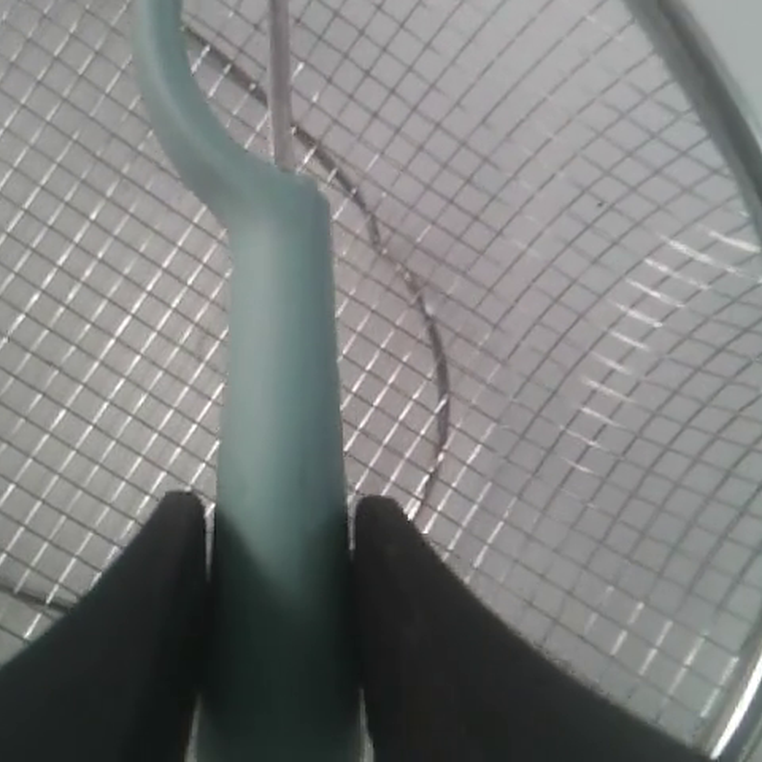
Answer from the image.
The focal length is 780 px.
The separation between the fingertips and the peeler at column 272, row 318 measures 4 centimeters.
